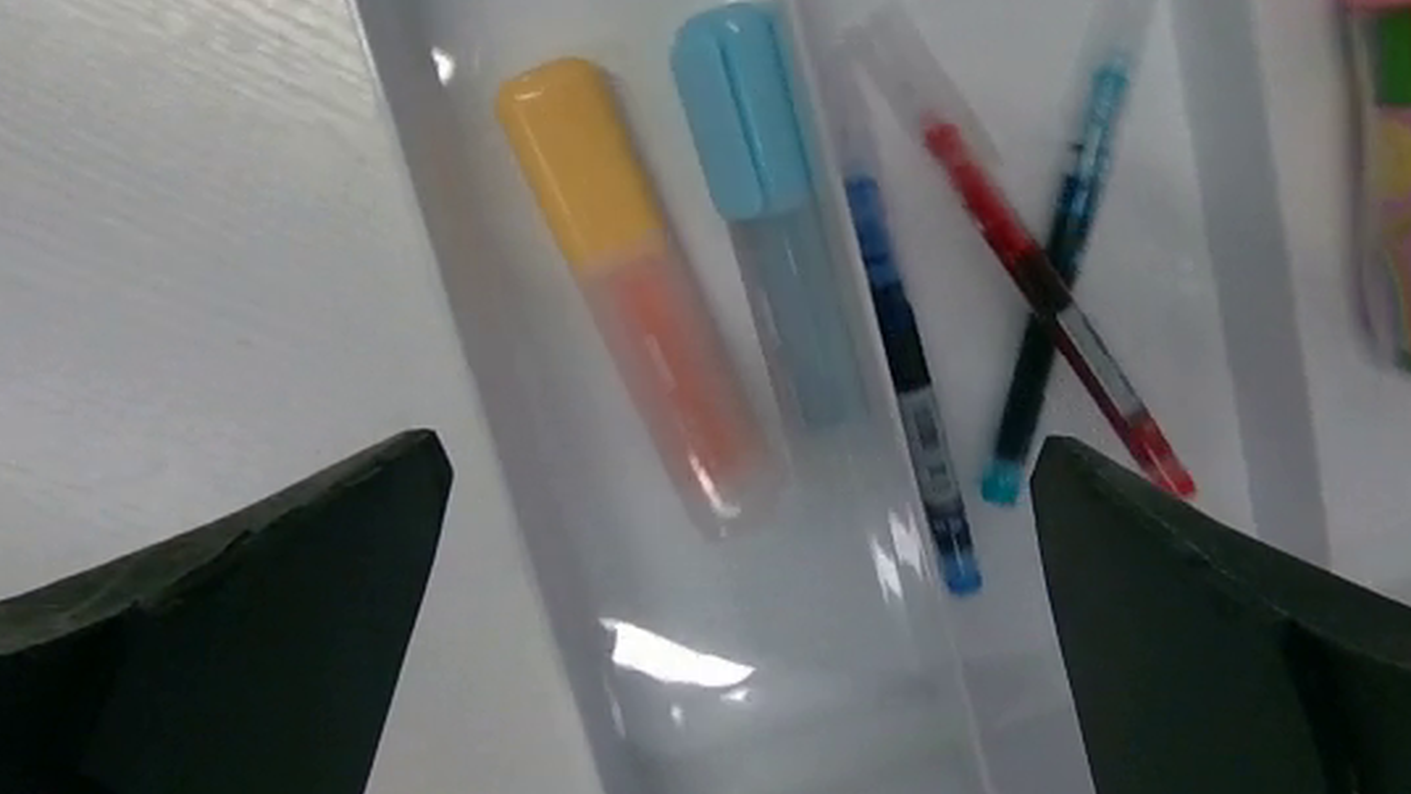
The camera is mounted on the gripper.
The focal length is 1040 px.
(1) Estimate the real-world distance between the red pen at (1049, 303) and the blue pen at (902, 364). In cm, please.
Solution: Roughly 3.9cm
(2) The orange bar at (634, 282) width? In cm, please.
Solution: Roughly 2.4cm
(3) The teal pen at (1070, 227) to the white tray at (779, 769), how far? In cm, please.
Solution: Roughly 16.3cm
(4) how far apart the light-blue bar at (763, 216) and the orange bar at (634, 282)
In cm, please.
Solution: Roughly 3.3cm
